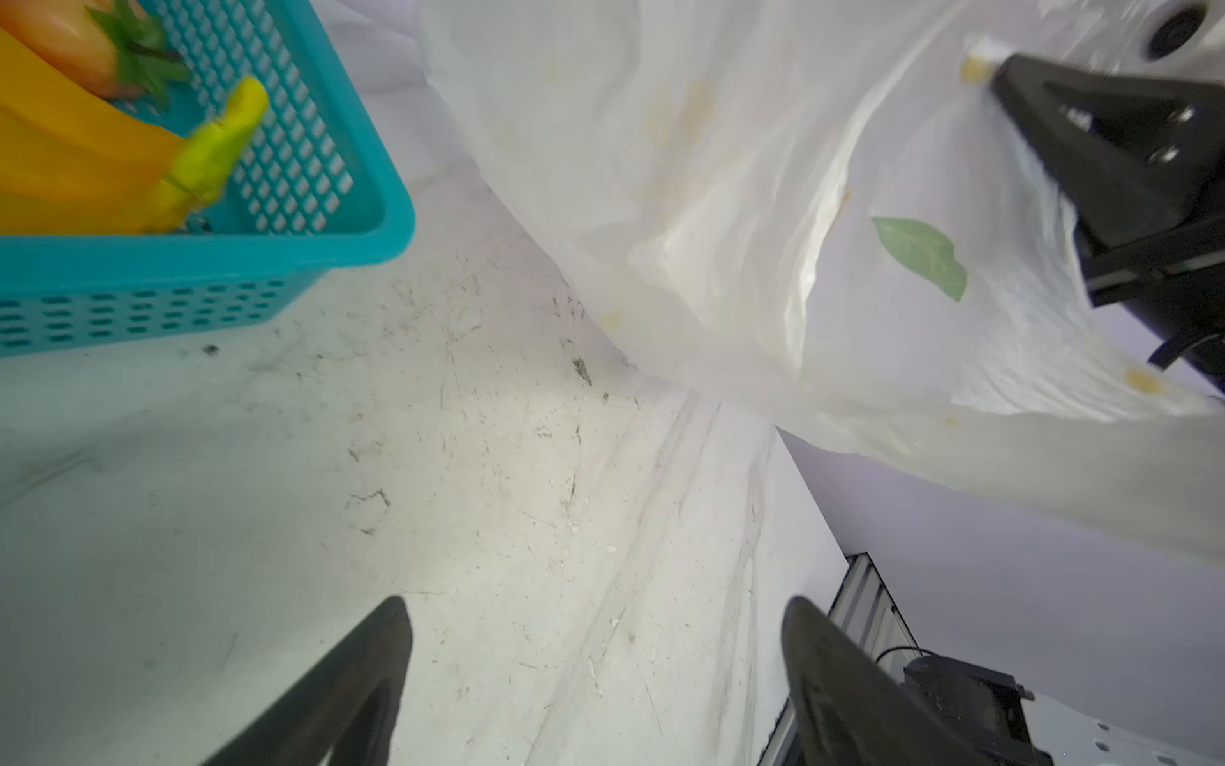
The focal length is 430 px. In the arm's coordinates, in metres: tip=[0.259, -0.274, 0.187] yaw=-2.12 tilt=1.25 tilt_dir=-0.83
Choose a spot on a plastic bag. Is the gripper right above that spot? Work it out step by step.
Plastic bag: pixel (729, 198)
Spot straight below the gripper: (353, 697)
Gap right in the picture: about 0.044 m
Gap up in the picture: about 0.160 m
Picture right, in the arm's axes = (cos(yaw), sin(yaw)) = (cos(-2.12), sin(-2.12)) = (-0.522, -0.853)
Picture up, in the arm's axes = (-sin(yaw), cos(yaw)) = (0.853, -0.522)
Move = gap right * picture right + gap up * picture up = 0.044 * (-0.522, -0.853) + 0.160 * (0.853, -0.522) = (0.114, -0.121) m
Goal = tip + move = (0.259, -0.274) + (0.114, -0.121) = (0.373, -0.395) m
Length of the move = sqrt(0.114^2 + (-0.121)^2) = 0.166 m
Lined up (within 0.02 m)? 0.166 >= 0.02, so no
